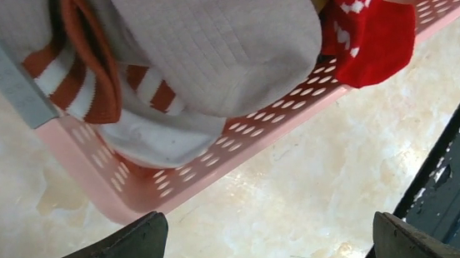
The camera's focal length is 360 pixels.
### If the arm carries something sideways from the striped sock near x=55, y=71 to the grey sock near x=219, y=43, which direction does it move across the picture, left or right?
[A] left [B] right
[B] right

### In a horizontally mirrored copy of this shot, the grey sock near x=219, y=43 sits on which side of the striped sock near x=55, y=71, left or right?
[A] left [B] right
[A] left

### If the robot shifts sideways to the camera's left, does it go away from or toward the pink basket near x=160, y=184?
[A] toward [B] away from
[A] toward

